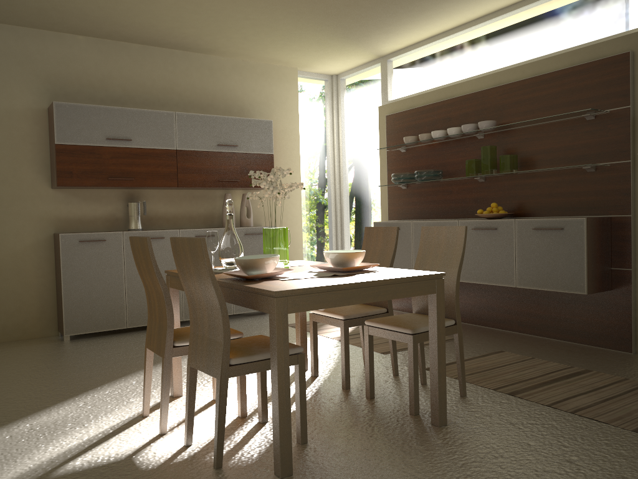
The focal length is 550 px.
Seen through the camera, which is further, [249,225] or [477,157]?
[249,225]

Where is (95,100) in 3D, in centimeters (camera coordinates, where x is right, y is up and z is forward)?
(-228, 142, 565)

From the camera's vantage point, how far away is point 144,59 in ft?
19.4

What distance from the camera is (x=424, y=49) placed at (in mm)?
6042

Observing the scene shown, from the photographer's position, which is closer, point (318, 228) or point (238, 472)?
point (238, 472)

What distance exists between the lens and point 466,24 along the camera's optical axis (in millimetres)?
5519

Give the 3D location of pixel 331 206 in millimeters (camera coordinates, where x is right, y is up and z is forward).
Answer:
(171, 448, 7419)

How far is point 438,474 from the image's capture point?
2.31 meters

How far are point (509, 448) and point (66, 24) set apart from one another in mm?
5201

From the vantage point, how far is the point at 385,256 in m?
3.78

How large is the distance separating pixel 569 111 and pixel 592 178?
23.1 inches

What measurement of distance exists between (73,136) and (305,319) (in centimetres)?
299

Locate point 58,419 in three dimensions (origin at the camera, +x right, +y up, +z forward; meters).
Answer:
(-1.46, -1.01, 3.11)

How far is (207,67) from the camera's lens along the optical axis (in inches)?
248

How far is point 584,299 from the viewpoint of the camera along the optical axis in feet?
14.6

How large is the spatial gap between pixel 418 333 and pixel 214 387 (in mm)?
1286

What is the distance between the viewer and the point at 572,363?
156 inches

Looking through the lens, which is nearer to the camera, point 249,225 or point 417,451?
point 417,451

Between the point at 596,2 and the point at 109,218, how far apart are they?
489cm

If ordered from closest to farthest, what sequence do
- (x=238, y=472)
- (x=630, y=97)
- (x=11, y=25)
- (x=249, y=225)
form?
(x=238, y=472) → (x=630, y=97) → (x=11, y=25) → (x=249, y=225)

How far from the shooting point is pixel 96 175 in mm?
5341

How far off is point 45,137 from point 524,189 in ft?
14.9

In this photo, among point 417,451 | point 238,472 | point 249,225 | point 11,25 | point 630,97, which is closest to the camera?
point 238,472
